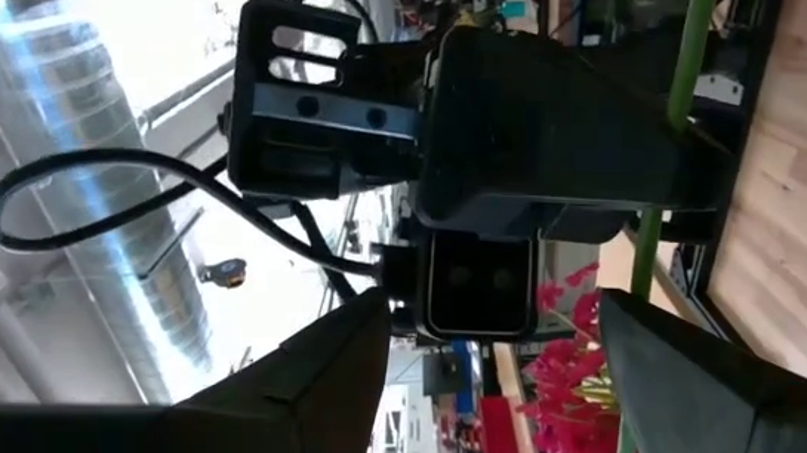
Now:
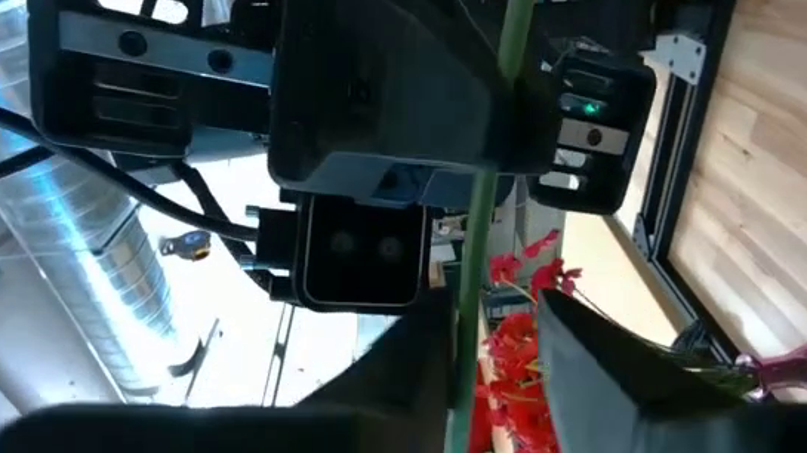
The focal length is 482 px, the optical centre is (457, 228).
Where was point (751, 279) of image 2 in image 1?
[794, 314]
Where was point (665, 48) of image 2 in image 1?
[703, 88]
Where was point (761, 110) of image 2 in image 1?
[801, 147]
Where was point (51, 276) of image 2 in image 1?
[98, 298]
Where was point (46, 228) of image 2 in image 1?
[98, 253]
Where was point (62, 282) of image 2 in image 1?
[108, 304]
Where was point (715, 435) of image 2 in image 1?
on the gripper
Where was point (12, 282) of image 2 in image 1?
[63, 303]
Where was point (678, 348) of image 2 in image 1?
hidden
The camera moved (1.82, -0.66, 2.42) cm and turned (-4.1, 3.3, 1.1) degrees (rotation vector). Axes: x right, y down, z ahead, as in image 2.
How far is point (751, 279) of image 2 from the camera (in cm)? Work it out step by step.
Match in image 1: (794, 314)
Lens distortion: small
With the camera's turn undone = (794, 314) rotated by (4.1, -3.3, -1.1) degrees = (753, 270)
Disparity in y = 270 - 279 = -9 px, too small to triangulate
Depth by eye ~ 57.1 cm
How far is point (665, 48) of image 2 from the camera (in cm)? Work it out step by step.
Match in image 1: (703, 88)
Lens distortion: small
With the camera's turn undone = (703, 88) rotated by (4.1, -3.3, -1.1) degrees = (671, 50)
Disparity in x = 671 - 665 = 6 px, too small to triangulate
Depth by eye ~ 65.6 cm
